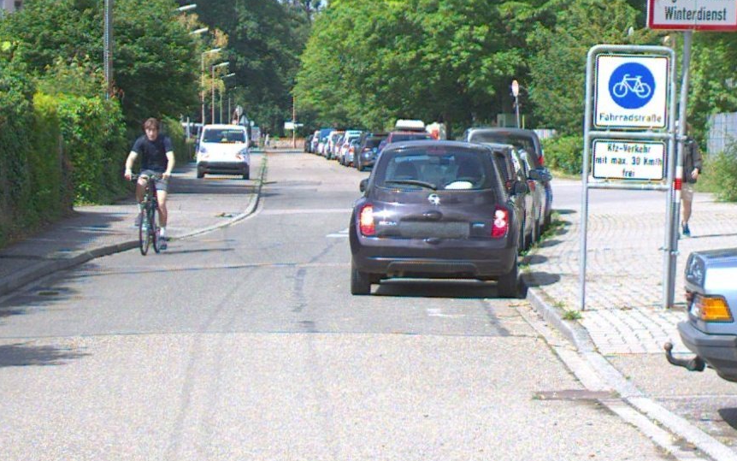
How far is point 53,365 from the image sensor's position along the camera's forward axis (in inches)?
766

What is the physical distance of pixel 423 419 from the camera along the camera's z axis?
54.5ft

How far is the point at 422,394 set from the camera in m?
18.1

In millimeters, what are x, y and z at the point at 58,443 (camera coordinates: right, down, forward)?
(-1559, 1063, 14723)

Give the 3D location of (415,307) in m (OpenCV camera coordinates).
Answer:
(0.42, 0.68, 26.07)

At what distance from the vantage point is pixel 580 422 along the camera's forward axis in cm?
1666

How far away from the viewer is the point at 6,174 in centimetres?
3708

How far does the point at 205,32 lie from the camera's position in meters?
74.1

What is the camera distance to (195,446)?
48.9 feet

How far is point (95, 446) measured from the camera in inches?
581

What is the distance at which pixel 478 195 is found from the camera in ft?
93.0

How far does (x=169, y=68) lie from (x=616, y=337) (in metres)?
51.5

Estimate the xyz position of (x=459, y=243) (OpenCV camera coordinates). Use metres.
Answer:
(0.87, 0.12, 28.18)
